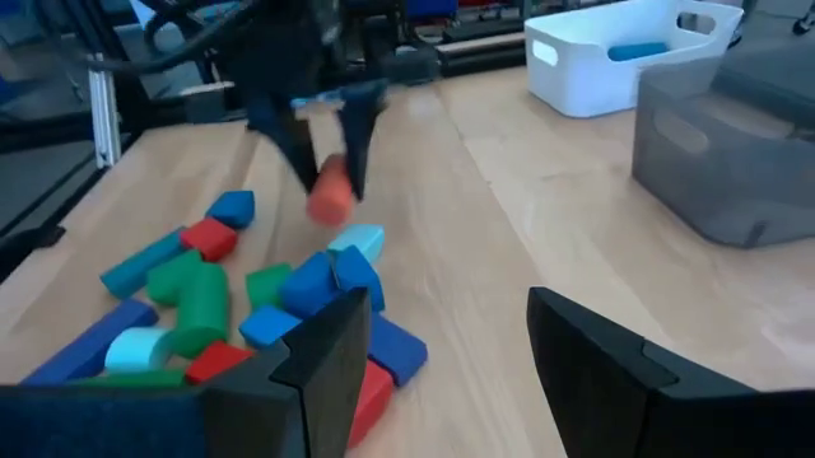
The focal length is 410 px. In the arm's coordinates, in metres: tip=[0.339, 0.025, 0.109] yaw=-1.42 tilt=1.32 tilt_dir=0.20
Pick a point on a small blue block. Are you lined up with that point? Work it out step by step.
Small blue block: at (397, 350)
Going straight down, the gripper lands: below the picture
Error right in the picture ≈ -0.036 m
Error up in the picture ≈ 0.069 m
Picture right, in the arm's axes = (cos(yaw), sin(yaw)) = (cos(-1.42), sin(-1.42)) = (0.150, -0.989)
Picture up, in the arm's axes = (-sin(yaw), cos(yaw)) = (0.989, 0.150)
Move = error right × picture right + error up × picture up = -0.036 × (0.150, -0.989) + 0.069 × (0.989, 0.150) = (0.063, 0.046) m
New position = tip + move = (0.339, 0.025) + (0.063, 0.046) = (0.402, 0.071) m
Distance to move = √(0.063² + 0.046²) = 0.078 m
Lined up (within 0.02 m)? 0.078 ≥ 0.02, so no
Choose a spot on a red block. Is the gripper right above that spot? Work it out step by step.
Red block: at (210, 235)
Going straight down, the gripper lands: below the picture
Error right in the picture ≈ -0.186 m
Error up in the picture ≈ 0.183 m
Picture right, in the arm's axes = (cos(yaw), sin(yaw)) = (cos(-1.42), sin(-1.42)) = (0.150, -0.989)
Picture up, in the arm's axes = (-sin(yaw), cos(yaw)) = (0.989, 0.150)
Move = error right × picture right + error up × picture up = -0.186 × (0.150, -0.989) + 0.183 × (0.989, 0.150) = (0.153, 0.211) m
New position = tip + move = (0.339, 0.025) + (0.153, 0.211) = (0.492, 0.236) m
Distance to move = √(0.153² + 0.211²) = 0.261 m
Lined up (within 0.02 m)? 0.261 ≥ 0.02, so no
